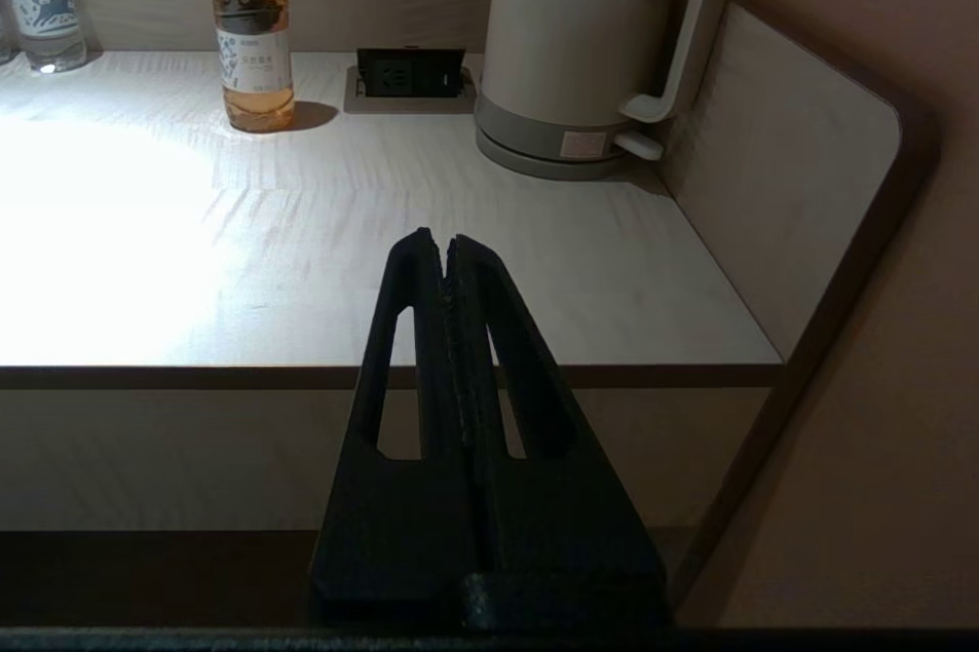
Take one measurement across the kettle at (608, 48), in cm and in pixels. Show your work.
True size ~ 17.1 cm
Edges: (489, 19), (702, 71)
Size in the image = sqrt((702 - 489)**2 + (71 - 19)**2) = 219 px
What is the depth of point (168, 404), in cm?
39.1
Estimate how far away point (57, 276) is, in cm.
43.9
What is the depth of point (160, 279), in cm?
44.0
